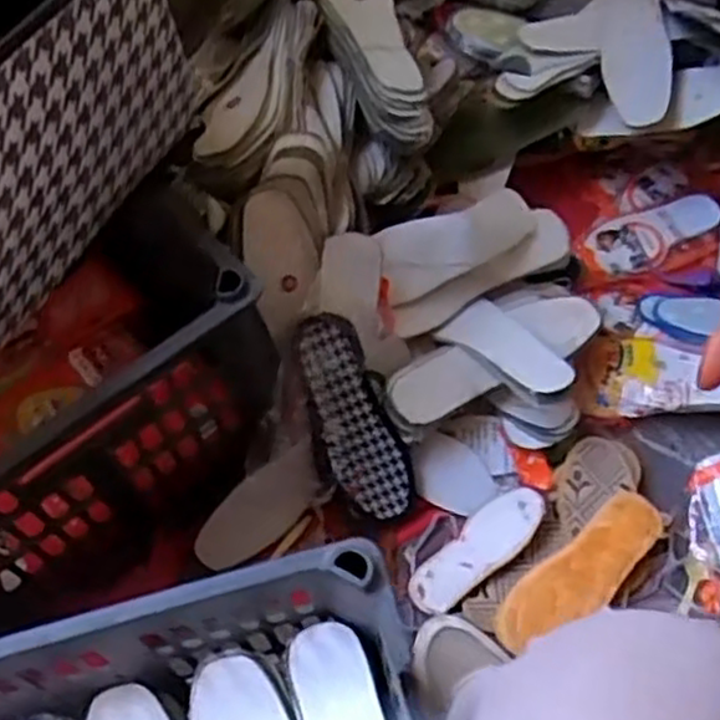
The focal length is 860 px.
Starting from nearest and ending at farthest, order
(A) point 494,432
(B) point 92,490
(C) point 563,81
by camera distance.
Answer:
(B) point 92,490
(A) point 494,432
(C) point 563,81

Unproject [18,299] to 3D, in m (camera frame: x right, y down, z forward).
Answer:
(-0.242, -0.042, 0.610)

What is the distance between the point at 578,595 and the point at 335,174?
1.452 ft

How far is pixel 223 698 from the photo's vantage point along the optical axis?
0.574 meters

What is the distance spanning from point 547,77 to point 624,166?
0.191 metres

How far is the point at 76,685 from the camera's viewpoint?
566 millimetres

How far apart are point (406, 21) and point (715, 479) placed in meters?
0.593

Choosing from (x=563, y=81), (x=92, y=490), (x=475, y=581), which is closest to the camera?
(x=92, y=490)

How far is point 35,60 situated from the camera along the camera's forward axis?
1.753 feet

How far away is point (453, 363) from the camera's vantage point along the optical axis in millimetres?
813

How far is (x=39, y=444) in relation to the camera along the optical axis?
611mm

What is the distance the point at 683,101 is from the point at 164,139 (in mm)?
562

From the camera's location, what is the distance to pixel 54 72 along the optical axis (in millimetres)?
547

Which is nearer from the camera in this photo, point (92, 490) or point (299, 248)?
point (92, 490)

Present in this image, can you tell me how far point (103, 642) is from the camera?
20.73 inches

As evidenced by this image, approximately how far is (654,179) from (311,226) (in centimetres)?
47.6

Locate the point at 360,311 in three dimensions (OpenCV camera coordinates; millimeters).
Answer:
(0, -44, 793)

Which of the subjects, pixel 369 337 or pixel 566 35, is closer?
pixel 369 337

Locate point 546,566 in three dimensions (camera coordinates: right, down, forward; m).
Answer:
(0.169, 0.187, 0.767)

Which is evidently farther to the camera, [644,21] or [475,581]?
[644,21]

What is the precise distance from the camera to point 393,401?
31.44 inches

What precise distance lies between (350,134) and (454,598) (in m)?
0.463

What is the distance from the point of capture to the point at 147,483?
29.72 inches
